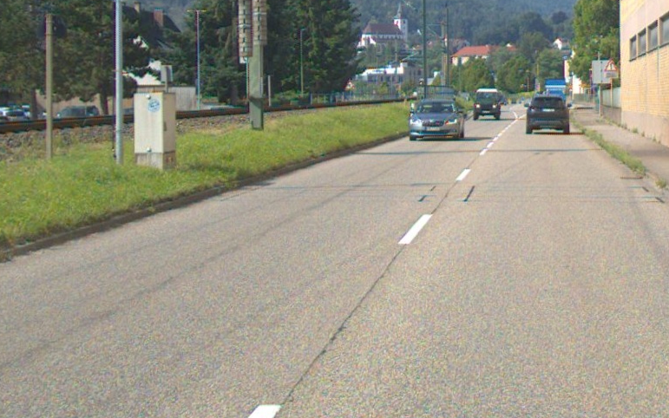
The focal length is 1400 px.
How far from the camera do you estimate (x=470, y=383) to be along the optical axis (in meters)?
7.96

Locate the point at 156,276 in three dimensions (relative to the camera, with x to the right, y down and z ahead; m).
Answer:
(-1.57, 0.57, 13.05)

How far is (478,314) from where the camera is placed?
411 inches

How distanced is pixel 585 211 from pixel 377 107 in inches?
1810

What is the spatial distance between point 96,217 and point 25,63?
5530 centimetres

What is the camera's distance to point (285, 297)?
37.6 feet

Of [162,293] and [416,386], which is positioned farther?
[162,293]

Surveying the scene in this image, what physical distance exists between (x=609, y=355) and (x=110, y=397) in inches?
118

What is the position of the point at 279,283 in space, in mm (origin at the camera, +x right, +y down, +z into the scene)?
(-456, 609, 12399)

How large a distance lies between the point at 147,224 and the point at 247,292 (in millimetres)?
6888

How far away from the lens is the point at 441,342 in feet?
30.3

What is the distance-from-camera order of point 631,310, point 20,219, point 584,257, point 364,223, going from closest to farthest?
point 631,310 → point 584,257 → point 20,219 → point 364,223

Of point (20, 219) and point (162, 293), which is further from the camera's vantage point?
point (20, 219)

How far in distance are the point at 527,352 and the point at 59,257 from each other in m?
7.35

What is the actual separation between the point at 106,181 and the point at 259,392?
13.6 meters

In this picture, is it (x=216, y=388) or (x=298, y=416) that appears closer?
(x=298, y=416)

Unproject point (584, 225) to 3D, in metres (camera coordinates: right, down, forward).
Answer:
(3.14, 0.21, 17.53)

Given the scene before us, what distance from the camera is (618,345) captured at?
902 cm

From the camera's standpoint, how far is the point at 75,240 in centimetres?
1613

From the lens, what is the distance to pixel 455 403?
7410mm

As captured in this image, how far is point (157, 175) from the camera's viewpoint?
2297 centimetres

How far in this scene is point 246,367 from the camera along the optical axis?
8564mm

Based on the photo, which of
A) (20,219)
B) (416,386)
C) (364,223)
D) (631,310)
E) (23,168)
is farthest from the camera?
(23,168)
